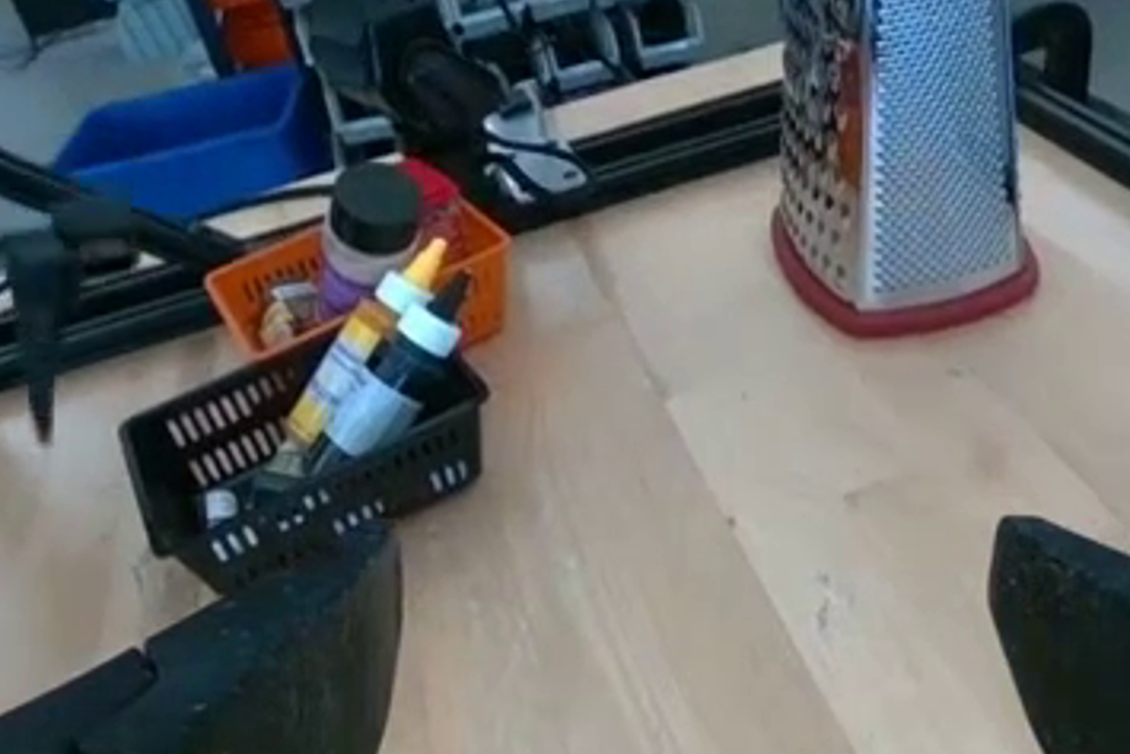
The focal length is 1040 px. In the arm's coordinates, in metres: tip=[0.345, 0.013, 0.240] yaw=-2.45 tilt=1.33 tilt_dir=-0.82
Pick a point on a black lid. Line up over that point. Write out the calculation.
Black lid: pixel (374, 217)
Where the gripper would land: below the image
Offset right in the image ≈ -0.152 m
Offset up in the image ≈ 0.398 m
Image right, in the arm's axes = (cos(yaw), sin(yaw)) = (cos(-2.45), sin(-2.45)) = (-0.770, -0.638)
Image up, in the arm's axes = (-sin(yaw), cos(yaw)) = (0.638, -0.770)
Move = offset right * image right + offset up * image up = -0.152 * (-0.770, -0.638) + 0.398 * (0.638, -0.770) = (0.371, -0.209) m
Goal = tip + move = (0.345, 0.013) + (0.371, -0.209) = (0.716, -0.196) m
Length of the move = sqrt(0.371^2 + (-0.209)^2) = 0.426 m
Lined up already (within 0.02 m)? 0.426 >= 0.02, so no
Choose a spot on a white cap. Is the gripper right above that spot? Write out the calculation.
White cap: pixel (431, 332)
Where the gripper would land: below the image
Offset right in the image ≈ -0.122 m
Offset up in the image ≈ 0.324 m
Image right, in the arm's axes = (cos(yaw), sin(yaw)) = (cos(-2.45), sin(-2.45)) = (-0.770, -0.638)
Image up, in the arm's axes = (-sin(yaw), cos(yaw)) = (0.638, -0.770)
Move = offset right * image right + offset up * image up = -0.122 * (-0.770, -0.638) + 0.324 * (0.638, -0.770) = (0.301, -0.172) m
Goal = tip + move = (0.345, 0.013) + (0.301, -0.172) = (0.646, -0.159) m
Length of the move = sqrt(0.301^2 + (-0.172)^2) = 0.347 m
Lined up (within 0.02 m)? 0.347 >= 0.02, so no
